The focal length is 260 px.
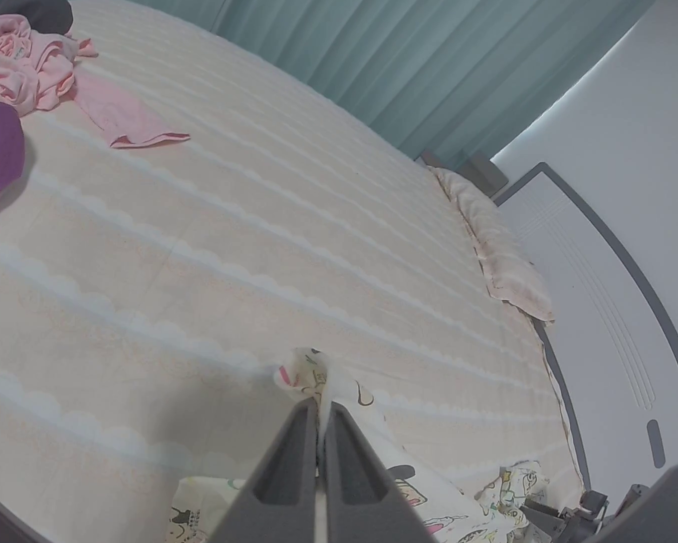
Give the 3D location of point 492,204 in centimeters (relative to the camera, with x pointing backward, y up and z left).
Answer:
(-113.2, 32.0, -74.0)

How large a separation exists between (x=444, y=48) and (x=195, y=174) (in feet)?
4.342

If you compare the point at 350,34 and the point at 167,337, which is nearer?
the point at 167,337

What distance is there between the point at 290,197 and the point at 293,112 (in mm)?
354

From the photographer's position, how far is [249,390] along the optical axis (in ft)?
0.567

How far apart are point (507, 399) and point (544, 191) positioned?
3.503 ft

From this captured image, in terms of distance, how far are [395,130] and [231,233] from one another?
1311mm

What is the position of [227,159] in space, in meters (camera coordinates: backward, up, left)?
(-0.303, 0.147, 0.144)

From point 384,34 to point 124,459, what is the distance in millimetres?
1436

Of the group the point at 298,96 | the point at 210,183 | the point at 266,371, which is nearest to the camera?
the point at 266,371

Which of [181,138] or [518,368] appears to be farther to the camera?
[518,368]

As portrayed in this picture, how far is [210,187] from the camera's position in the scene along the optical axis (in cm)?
25.9

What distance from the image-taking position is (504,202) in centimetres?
117.7

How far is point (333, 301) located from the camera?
0.279 meters

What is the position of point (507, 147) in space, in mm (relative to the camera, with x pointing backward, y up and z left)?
(-1289, 722, -998)

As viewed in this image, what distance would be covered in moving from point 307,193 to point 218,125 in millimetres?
176

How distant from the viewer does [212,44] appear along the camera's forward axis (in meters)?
0.566

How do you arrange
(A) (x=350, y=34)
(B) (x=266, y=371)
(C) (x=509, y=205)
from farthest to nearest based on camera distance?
(C) (x=509, y=205), (A) (x=350, y=34), (B) (x=266, y=371)

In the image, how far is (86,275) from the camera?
0.136 metres

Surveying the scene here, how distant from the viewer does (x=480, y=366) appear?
16.16 inches

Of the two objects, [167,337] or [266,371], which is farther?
[266,371]

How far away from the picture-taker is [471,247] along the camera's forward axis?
77.7 cm

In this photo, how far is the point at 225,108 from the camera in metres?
0.376
